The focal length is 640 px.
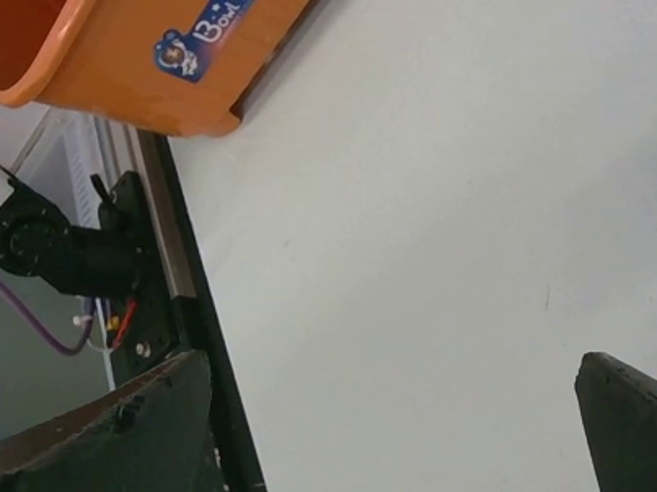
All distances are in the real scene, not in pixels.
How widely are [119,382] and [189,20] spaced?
332mm

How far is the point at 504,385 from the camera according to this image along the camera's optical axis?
334 mm

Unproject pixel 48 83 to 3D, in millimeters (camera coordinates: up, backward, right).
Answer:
(107, -451, -184)

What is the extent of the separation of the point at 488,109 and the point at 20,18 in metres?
0.43

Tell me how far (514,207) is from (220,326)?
0.27m

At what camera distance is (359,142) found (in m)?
0.45

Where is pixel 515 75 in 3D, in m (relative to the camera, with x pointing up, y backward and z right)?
(0.098, -0.365, 0.108)

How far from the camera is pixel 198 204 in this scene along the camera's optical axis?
0.58m

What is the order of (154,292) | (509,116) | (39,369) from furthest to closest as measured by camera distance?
1. (39,369)
2. (154,292)
3. (509,116)

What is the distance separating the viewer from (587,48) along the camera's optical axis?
0.34 meters

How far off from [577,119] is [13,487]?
0.32 metres

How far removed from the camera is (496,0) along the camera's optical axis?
384mm

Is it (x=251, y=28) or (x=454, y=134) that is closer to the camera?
(x=454, y=134)

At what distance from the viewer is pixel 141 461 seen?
0.11m

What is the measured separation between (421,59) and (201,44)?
0.536 feet

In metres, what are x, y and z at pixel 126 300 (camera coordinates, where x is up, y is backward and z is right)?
(-0.051, -0.604, -0.184)

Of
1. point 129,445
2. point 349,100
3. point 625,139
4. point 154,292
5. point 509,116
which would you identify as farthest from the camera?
point 154,292

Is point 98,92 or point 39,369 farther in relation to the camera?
point 39,369

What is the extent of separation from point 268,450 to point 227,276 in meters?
0.15

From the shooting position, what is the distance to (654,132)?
0.30 m

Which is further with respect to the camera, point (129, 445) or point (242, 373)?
point (242, 373)

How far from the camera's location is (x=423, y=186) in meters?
0.40

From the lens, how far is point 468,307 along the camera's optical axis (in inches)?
14.15
